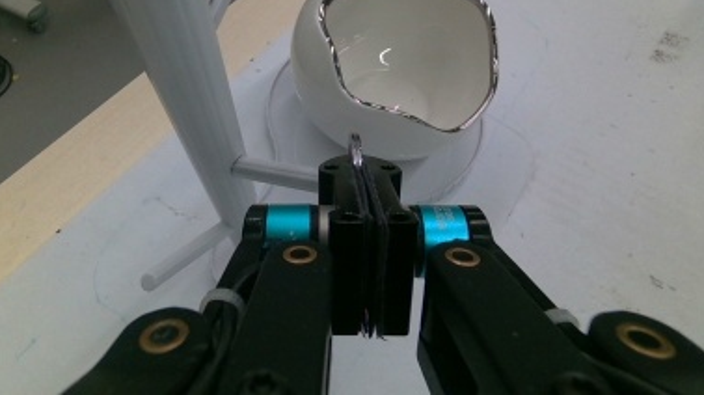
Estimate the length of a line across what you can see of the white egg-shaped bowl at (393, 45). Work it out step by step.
Actual span ≈ 12.8 cm
Opposite edges: (297, 25), (495, 85)
Apparent span = √((495 - 297)² + (85 - 25)²) = 207 px
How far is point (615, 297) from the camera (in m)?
0.26
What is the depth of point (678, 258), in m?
0.27
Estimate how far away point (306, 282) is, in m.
0.07
